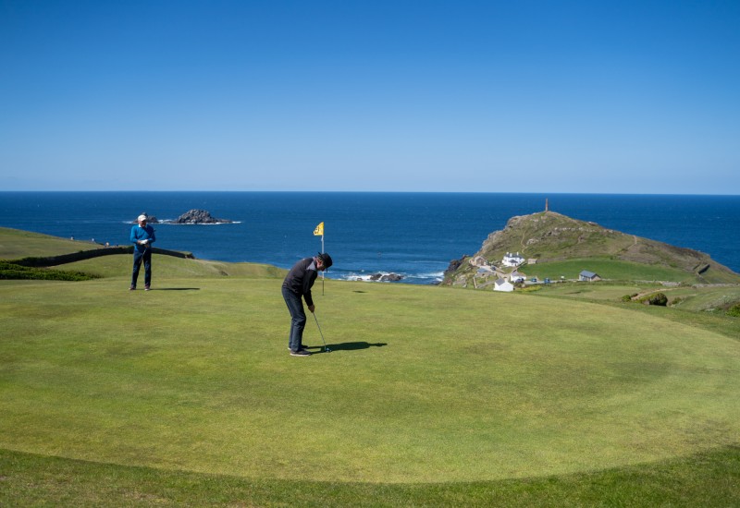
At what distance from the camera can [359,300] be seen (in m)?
20.2

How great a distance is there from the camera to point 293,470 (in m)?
7.45

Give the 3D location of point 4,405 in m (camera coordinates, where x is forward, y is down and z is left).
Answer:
(9.07, 2.33, 5.61)

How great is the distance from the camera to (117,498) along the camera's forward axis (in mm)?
6461

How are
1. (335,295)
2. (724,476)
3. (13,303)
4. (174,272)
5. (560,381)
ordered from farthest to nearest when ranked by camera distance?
(174,272) > (335,295) > (13,303) > (560,381) > (724,476)

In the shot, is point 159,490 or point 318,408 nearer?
point 159,490

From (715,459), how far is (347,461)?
17.1 ft

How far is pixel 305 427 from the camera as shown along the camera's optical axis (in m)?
8.69

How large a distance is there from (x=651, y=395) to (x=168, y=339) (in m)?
10.2

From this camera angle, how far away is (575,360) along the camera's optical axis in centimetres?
1290

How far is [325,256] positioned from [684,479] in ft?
27.7

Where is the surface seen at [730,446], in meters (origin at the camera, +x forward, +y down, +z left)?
(8.81, 2.87, -5.37)

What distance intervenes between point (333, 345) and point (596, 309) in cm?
1058

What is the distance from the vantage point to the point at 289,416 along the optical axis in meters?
9.11

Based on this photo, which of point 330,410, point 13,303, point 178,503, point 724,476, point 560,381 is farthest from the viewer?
point 13,303

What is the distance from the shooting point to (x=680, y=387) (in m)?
11.4

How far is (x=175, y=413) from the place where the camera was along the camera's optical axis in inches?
357

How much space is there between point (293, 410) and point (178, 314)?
8.14 meters

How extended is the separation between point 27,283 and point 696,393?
22283 millimetres

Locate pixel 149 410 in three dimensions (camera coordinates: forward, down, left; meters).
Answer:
(9.15, 2.43, 3.41)

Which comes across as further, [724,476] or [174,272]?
[174,272]

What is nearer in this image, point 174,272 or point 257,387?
point 257,387

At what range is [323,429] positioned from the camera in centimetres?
862
